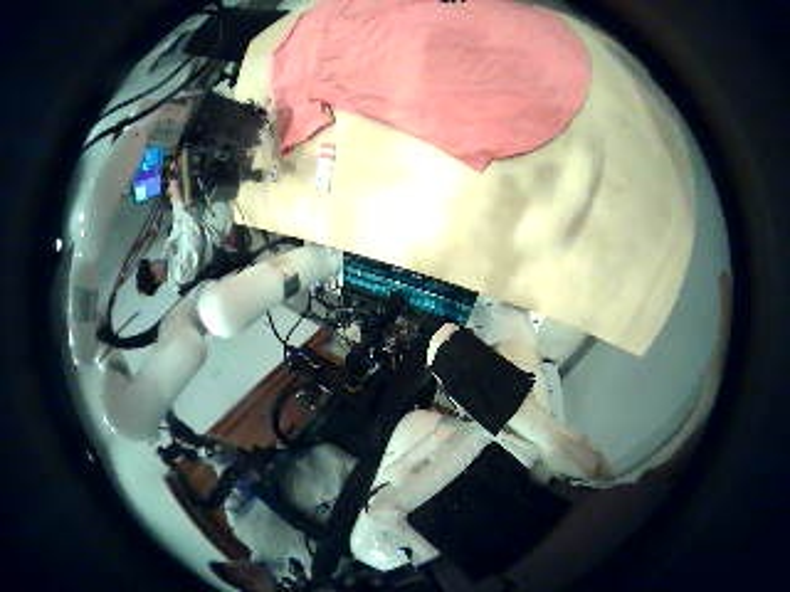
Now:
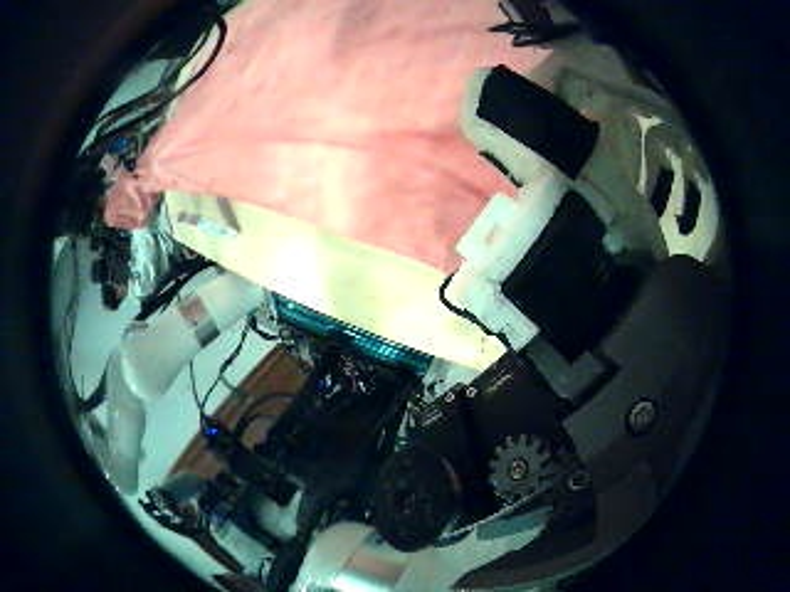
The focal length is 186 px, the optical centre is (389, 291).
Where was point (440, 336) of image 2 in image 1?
[481, 273]
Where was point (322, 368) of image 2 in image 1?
[388, 315]
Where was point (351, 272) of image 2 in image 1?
[427, 232]
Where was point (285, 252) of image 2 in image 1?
[377, 222]
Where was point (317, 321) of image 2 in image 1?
[380, 285]
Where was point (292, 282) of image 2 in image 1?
[378, 244]
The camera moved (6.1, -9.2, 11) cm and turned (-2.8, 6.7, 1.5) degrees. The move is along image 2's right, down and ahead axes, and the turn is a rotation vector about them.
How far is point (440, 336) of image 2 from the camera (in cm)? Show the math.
In image 1: (481, 273)
Lens distortion: small
Corrected for the turn = (481, 273) rotated by (2.8, -6.7, -1.5) degrees = (455, 263)
Disparity in y = 263 − 336 = -73 px
Pixels from centre = 263 − 291 = -28 px
Depth = (focal length × move down − pixels from centre × move ahead) ÷ disparity = (186 × (-9.2) − (-28) × 11) ÷ (-73) = (-1711.2 − (-308)) ÷ (-73) = -1403.2 ÷ (-73) = 19.2 cm
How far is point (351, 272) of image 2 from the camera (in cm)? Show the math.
In image 1: (427, 232)
Lens distortion: small
Corrected for the turn = (427, 232) rotated by (2.8, -6.7, -1.5) degrees = (404, 222)
Disparity in x = 404 − 351 = 53 px
Pixels from centre = 404 − 389 = 15 px
Depth = (focal length × move right − pixels from centre × move ahead) ÷ disparity = (186 × 6.1 − 15 × 11) ÷ 53 = (1134.6 − 165) ÷ 53 = 969.6 ÷ 53 = 18.3 cm
